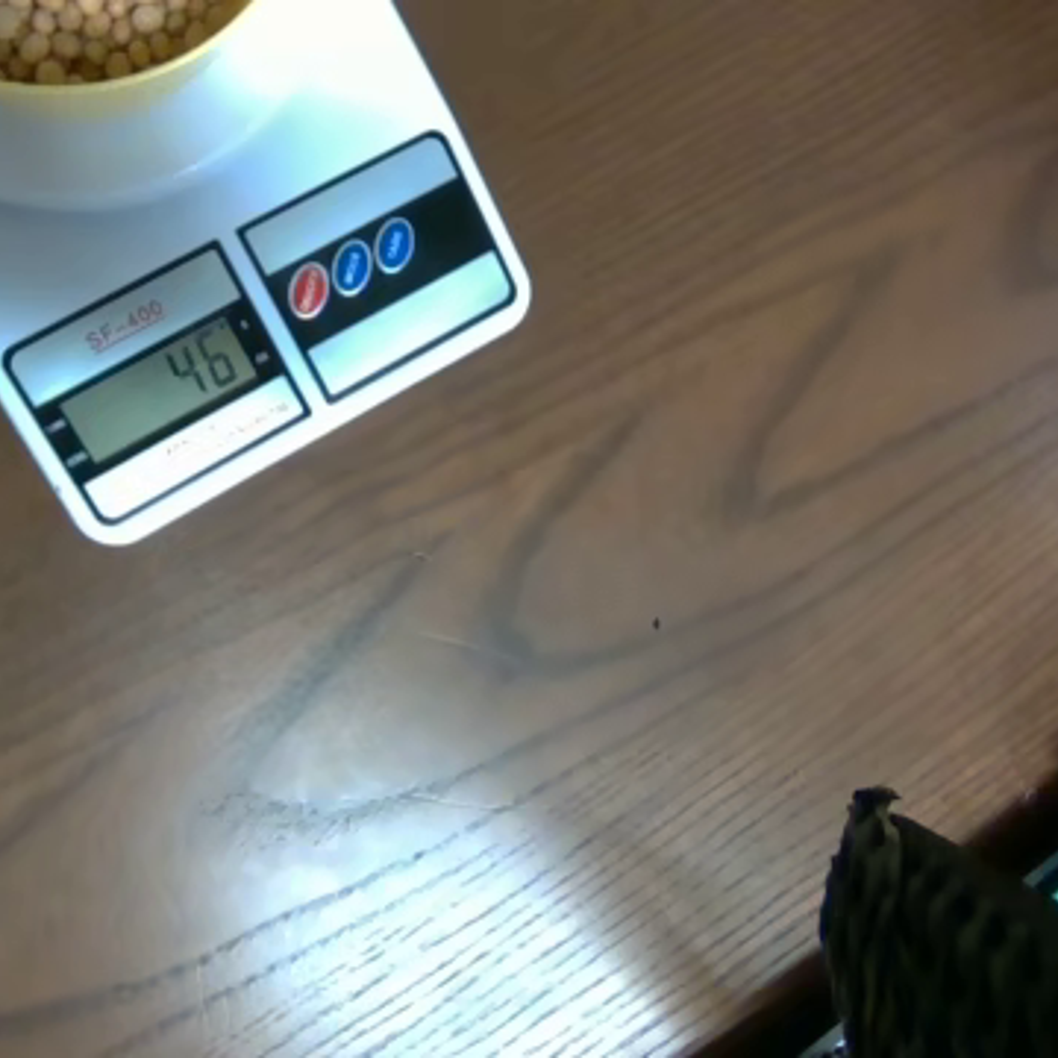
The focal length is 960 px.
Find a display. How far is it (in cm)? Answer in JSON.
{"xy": [198, 368], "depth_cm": 27.1}
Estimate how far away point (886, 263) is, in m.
0.33
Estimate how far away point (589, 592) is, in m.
0.31
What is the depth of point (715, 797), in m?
0.32
